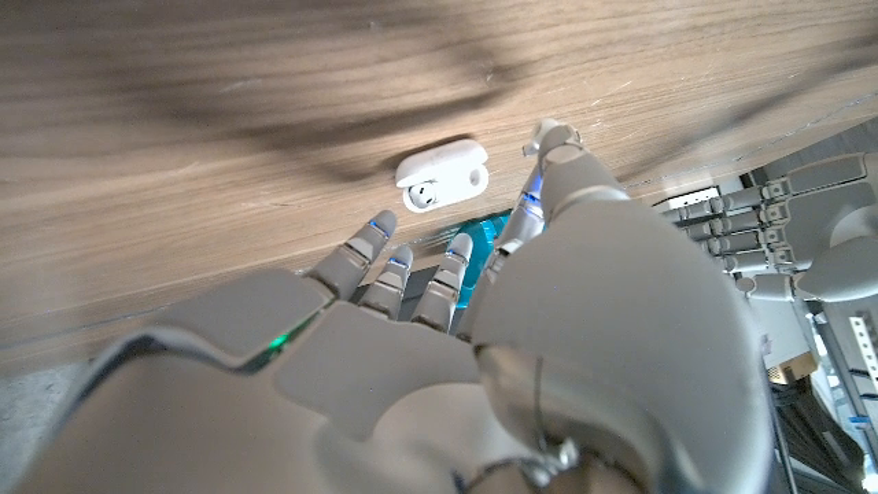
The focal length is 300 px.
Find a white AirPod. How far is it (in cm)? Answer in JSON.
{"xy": [441, 173], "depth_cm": 19.7}
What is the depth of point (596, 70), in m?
0.167
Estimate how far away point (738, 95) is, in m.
0.258
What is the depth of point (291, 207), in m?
0.219
